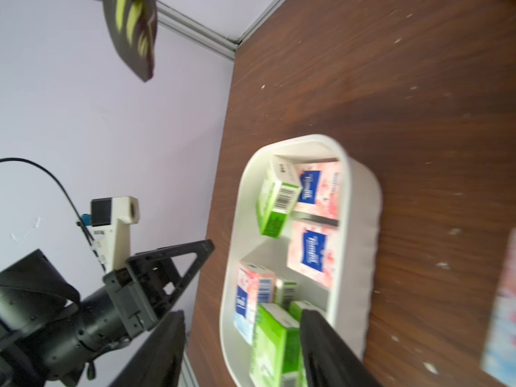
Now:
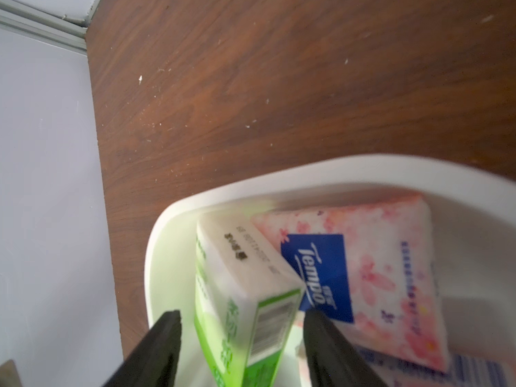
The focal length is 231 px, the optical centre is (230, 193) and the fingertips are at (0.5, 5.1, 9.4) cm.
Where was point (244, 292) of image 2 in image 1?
[279, 180]
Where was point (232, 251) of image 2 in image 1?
[280, 169]
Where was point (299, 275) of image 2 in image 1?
[302, 185]
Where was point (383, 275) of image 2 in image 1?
[328, 184]
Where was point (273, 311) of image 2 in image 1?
[287, 190]
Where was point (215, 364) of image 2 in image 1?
[260, 214]
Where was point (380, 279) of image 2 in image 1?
[326, 186]
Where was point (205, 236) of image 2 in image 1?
[270, 163]
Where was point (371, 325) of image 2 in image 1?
[319, 203]
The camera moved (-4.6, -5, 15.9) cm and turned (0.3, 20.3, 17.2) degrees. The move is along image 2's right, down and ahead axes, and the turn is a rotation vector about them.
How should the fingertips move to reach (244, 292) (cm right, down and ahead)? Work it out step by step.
Match in image 1: (279, 180)
Lens distortion: small, but non-square pixels can throw off triangulation
Depth ≈ 8.7 cm
Right of the camera ≈ 0.5 cm
Down from the camera ≈ 3.5 cm
From the fingertips = (right, down, depth) - fingertips = (0.5, 3.5, 8.7) - (0.5, 5.1, 9.4) = (0.0, -1.6, -0.7) cm
Is that point where the fingertips would close? maybe
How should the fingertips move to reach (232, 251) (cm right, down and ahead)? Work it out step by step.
Match in image 1: (280, 169)
Lens distortion: small, but non-square pixels can throw off triangulation
Depth ≈ 10.3 cm
Right of the camera ≈ 0.1 cm
Down from the camera ≈ 2.4 cm
From the fingertips = (right, down, depth) - fingertips = (0.1, 2.4, 10.3) - (0.5, 5.1, 9.4) = (-0.4, -2.7, 0.9) cm
Is that point where the fingertips would close? no
